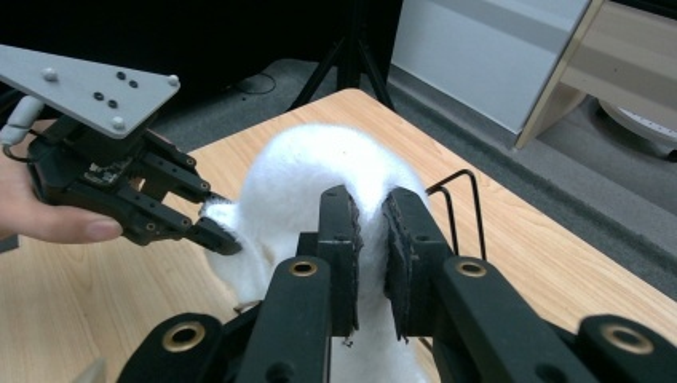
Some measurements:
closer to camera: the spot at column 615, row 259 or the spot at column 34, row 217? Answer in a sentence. Between the spot at column 34, row 217 and the spot at column 615, row 259, the nearer to the camera turns out to be the spot at column 34, row 217.
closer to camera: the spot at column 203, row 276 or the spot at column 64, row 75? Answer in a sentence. Between the spot at column 64, row 75 and the spot at column 203, row 276, the nearer to the camera turns out to be the spot at column 64, row 75.
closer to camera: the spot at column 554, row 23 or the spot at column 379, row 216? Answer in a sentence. Between the spot at column 379, row 216 and the spot at column 554, row 23, the nearer to the camera turns out to be the spot at column 379, row 216.
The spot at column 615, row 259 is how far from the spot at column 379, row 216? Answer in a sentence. The spot at column 615, row 259 lies at a distance from the spot at column 379, row 216 of about 132.4 cm.
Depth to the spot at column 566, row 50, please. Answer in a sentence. The spot at column 566, row 50 has a depth from the camera of 112.0 cm.
